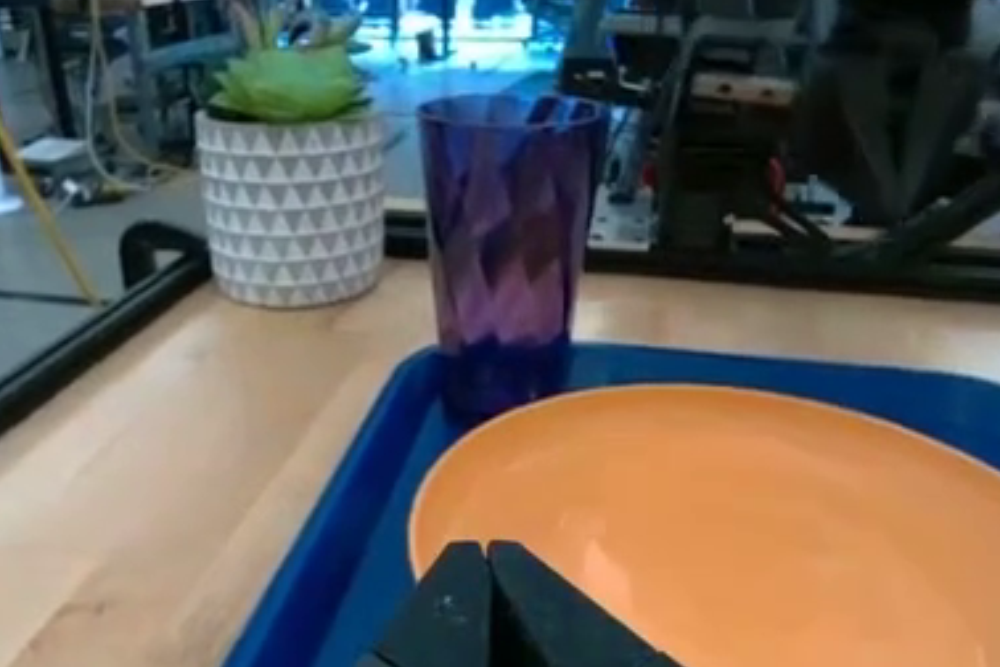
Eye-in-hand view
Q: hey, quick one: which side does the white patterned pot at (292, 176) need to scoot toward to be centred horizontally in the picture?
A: right
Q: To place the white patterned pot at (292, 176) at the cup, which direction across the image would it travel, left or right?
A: right
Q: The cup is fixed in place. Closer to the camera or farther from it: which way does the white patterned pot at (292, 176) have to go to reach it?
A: closer
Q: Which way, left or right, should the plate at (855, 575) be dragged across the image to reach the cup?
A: left
